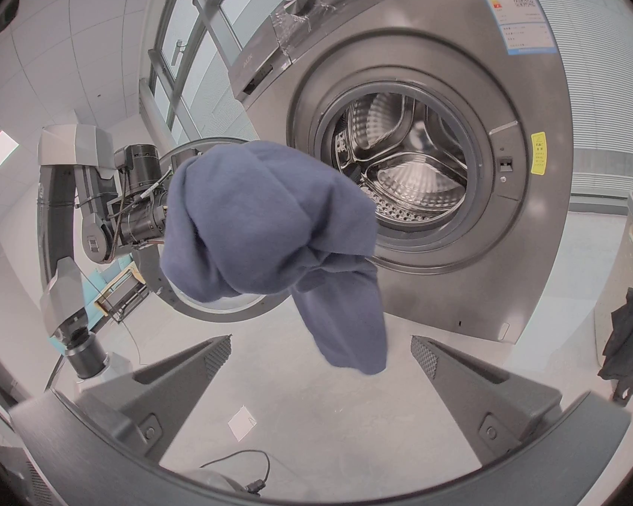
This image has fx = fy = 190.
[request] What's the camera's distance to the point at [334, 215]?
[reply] 13.9 centimeters
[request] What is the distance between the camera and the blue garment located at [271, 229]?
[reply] 11.2 centimeters
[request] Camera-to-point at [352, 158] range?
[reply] 64.0 centimeters
